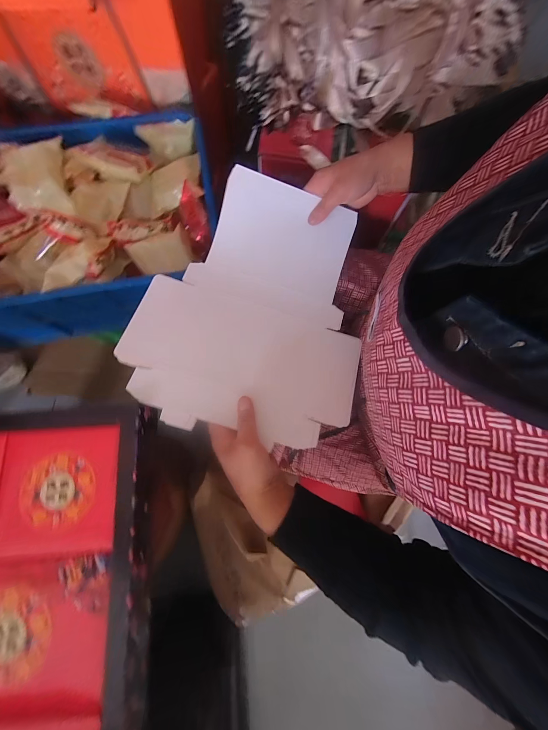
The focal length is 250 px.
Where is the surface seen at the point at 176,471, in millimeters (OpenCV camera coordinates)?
(-207, 224, 536)

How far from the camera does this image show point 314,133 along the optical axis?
42.9 centimetres

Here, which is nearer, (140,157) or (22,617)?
(22,617)

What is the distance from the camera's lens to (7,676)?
0.782ft

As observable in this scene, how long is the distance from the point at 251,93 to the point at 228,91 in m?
0.039

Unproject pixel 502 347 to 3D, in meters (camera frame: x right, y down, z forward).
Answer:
(0.125, -0.010, 0.139)

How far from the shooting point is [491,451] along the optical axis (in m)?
0.136

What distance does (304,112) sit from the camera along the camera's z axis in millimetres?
422

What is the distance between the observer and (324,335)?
359 millimetres

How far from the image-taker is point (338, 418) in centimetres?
31.5

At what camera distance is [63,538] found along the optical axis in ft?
0.872

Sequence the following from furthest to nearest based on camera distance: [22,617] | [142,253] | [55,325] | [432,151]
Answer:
[55,325] → [142,253] → [432,151] → [22,617]

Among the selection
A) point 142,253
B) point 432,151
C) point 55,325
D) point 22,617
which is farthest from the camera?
point 55,325

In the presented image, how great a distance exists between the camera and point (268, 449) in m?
0.296

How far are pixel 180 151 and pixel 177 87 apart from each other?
0.114 meters

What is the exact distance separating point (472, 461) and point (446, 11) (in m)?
0.598

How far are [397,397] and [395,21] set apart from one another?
0.536 metres

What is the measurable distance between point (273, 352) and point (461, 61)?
0.506 metres

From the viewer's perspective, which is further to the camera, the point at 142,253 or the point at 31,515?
the point at 142,253

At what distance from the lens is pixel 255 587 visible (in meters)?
0.537

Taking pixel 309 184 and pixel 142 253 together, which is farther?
pixel 142 253

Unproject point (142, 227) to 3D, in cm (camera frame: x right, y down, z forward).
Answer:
(-22.7, -23.7, 43.9)

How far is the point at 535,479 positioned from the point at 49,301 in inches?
22.04
